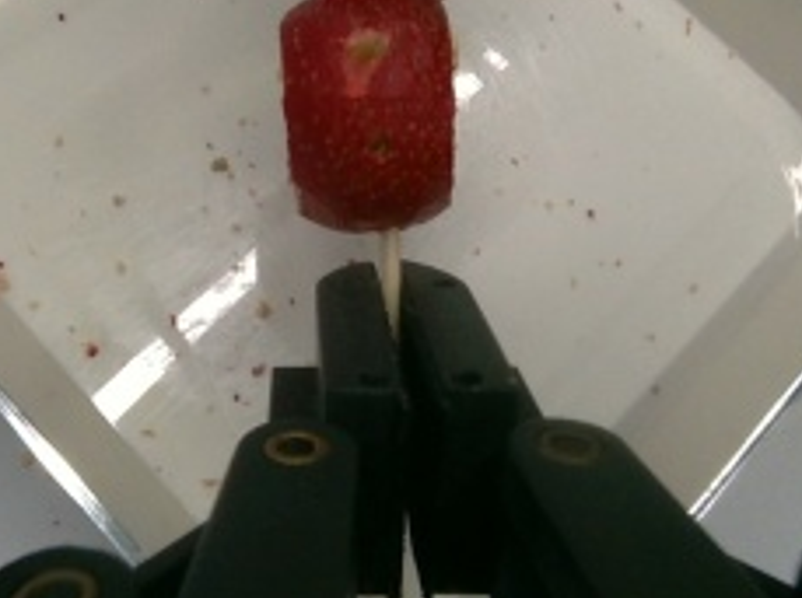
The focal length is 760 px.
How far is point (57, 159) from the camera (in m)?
0.13
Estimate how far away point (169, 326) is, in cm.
12.2
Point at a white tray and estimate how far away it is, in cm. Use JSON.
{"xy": [29, 47], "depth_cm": 13.3}
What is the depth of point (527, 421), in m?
0.07
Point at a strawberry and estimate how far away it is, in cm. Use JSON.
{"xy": [362, 36], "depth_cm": 8.0}
